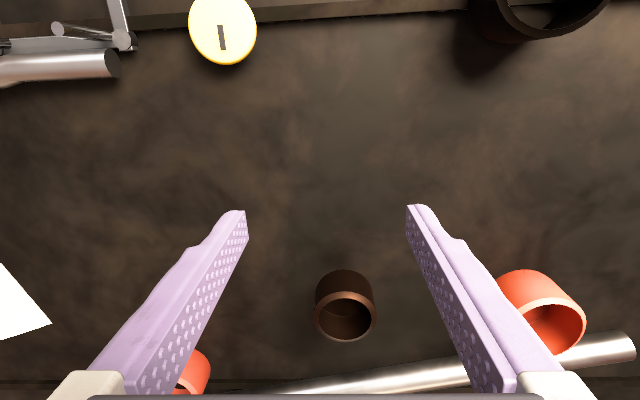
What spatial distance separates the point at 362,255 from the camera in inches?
15.30

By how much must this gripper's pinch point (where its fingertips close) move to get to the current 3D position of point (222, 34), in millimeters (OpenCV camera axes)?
(-88, -156, 117)

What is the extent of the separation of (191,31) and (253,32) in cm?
5.5

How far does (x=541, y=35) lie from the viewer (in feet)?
0.808

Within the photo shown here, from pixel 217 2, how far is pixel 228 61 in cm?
4.7

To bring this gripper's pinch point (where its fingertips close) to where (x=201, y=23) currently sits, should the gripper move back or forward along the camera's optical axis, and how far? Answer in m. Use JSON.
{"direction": "forward", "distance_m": 0.117}

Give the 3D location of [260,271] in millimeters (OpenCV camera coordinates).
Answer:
(-73, 88, 402)

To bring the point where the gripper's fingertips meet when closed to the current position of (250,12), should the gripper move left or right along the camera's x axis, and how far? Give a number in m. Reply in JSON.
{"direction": "left", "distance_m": 0.063}

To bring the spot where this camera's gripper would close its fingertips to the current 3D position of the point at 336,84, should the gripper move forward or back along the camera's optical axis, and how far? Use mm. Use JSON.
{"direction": "forward", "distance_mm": 152}

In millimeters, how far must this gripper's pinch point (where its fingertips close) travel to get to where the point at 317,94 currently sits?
195

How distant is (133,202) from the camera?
0.375m

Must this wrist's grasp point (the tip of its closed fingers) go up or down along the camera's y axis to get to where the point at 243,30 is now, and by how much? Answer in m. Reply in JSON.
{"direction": "up", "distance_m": 0.160}

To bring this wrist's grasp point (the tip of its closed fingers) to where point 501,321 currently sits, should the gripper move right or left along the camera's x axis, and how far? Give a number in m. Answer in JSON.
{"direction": "right", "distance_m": 0.044}

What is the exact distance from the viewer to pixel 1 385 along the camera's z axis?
48.3 centimetres

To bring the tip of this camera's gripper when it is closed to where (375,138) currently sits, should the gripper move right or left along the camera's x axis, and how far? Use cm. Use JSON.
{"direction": "right", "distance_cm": 5.5}

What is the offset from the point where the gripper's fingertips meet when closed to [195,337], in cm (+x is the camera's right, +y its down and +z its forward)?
(-4.3, 3.3, -6.2)

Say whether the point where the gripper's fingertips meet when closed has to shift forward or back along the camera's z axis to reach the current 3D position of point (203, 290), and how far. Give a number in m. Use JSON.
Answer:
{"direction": "back", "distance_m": 0.056}

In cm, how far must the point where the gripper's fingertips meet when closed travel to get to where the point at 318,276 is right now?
24.8

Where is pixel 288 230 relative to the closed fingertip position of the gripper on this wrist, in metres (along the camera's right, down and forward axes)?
(-0.039, 0.024, 0.212)

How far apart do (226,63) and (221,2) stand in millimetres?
48
